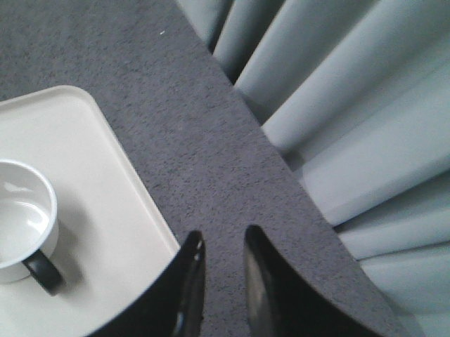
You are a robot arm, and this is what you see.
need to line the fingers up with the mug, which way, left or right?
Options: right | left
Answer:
left
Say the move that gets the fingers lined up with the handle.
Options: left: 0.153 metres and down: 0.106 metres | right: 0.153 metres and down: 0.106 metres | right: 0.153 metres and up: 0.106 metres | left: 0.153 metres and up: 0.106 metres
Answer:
left: 0.153 metres and down: 0.106 metres
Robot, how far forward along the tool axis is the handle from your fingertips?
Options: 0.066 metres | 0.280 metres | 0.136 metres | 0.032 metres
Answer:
0.136 metres
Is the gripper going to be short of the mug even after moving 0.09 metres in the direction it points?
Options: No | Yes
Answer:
Yes
